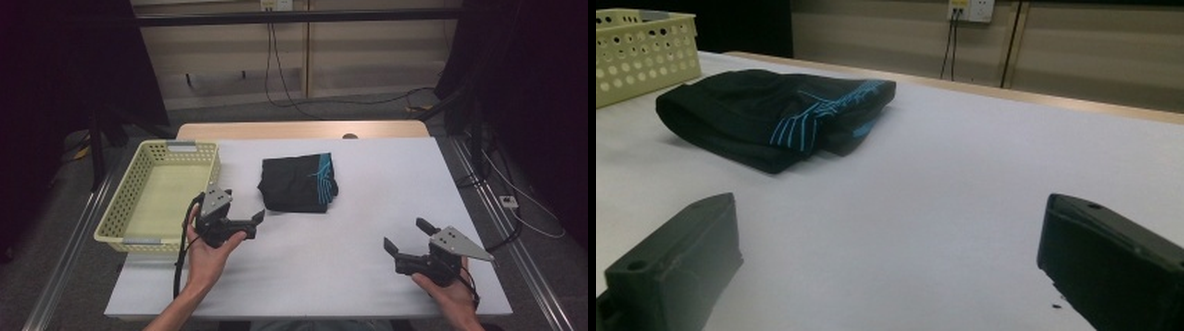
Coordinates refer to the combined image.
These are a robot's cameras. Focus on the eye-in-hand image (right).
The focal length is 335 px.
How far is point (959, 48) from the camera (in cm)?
135.2
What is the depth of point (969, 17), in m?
1.286
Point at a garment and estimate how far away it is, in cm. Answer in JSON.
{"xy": [772, 115], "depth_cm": 29.7}
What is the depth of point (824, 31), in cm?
156.8
